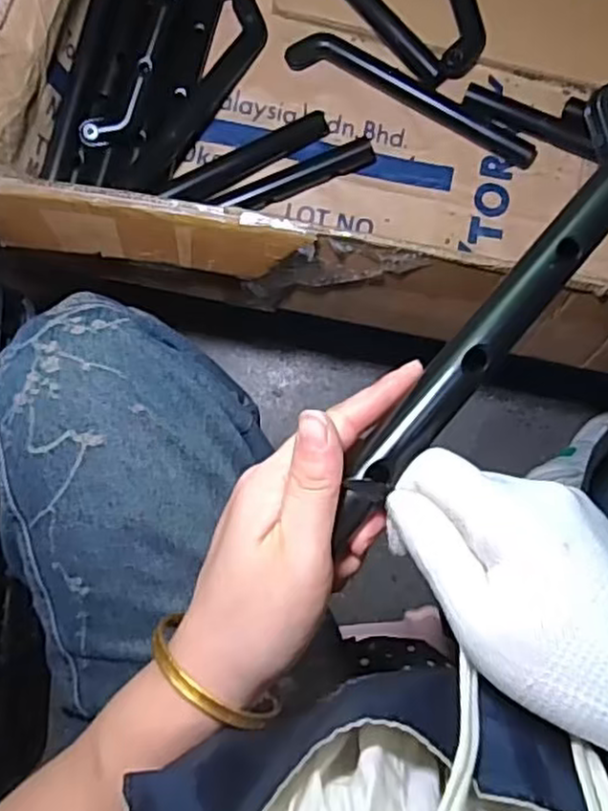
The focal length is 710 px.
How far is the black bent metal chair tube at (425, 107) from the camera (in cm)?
66.4
